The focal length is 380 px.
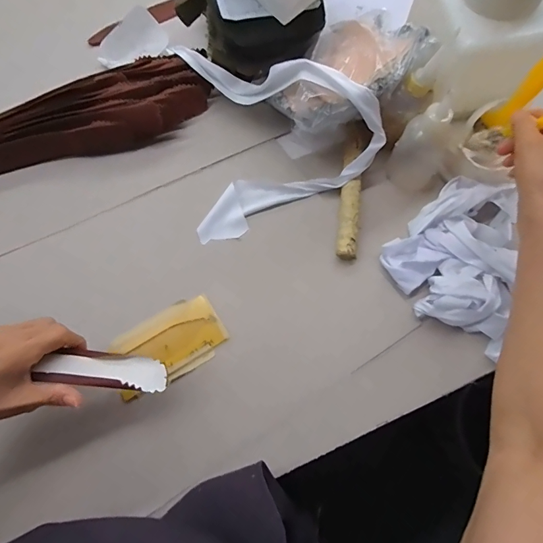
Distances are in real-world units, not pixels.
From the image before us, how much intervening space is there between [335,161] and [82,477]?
0.498 m

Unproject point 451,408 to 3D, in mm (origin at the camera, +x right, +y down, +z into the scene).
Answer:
(205, 156, 431)

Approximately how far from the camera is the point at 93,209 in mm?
527

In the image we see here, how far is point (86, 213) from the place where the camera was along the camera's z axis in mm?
524

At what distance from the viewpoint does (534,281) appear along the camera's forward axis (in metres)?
0.359

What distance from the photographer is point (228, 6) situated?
0.473 meters

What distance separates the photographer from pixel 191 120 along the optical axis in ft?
1.877

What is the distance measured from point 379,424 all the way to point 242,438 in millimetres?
155

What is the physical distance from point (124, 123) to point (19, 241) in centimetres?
21.2

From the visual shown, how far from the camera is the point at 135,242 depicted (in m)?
0.514

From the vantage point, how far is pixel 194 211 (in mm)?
533

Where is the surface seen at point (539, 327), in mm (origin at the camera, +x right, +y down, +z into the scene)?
(243, 51, 344)

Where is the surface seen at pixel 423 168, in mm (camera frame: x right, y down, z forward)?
(206, -140, 512)

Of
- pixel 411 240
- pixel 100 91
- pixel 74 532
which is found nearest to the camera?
pixel 74 532

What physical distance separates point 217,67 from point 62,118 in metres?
0.227

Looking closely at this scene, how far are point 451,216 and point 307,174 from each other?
0.202 meters

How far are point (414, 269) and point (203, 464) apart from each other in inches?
13.16

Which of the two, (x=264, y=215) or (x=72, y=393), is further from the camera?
(x=264, y=215)

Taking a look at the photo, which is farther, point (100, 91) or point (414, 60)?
point (100, 91)

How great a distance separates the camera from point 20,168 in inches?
21.45

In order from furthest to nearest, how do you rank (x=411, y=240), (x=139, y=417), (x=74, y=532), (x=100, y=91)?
1. (x=100, y=91)
2. (x=411, y=240)
3. (x=139, y=417)
4. (x=74, y=532)

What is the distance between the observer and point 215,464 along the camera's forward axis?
0.418 metres

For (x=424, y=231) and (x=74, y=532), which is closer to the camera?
(x=74, y=532)
